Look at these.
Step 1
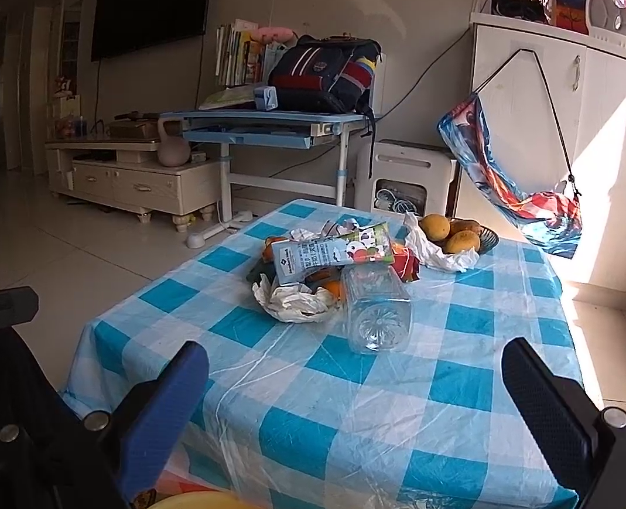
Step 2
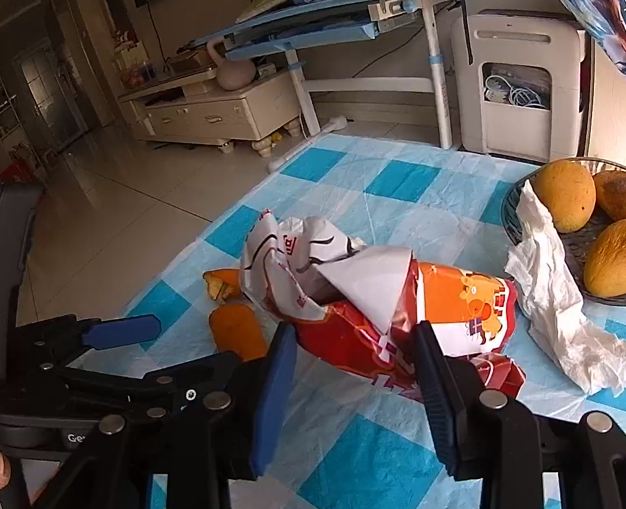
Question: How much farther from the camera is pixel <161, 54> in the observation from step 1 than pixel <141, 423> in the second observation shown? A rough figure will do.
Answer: 1719 millimeters

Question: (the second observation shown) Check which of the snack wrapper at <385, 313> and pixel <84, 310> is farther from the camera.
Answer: pixel <84, 310>

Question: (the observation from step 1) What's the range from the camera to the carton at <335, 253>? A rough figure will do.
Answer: 360 millimeters

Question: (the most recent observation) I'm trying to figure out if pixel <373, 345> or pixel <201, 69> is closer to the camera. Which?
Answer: pixel <373, 345>

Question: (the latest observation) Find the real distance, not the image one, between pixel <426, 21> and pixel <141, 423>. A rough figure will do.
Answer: 1043 millimeters

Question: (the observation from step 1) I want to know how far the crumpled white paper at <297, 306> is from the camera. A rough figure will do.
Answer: 337 millimeters

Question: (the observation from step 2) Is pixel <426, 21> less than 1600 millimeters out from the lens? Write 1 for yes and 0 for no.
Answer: 1

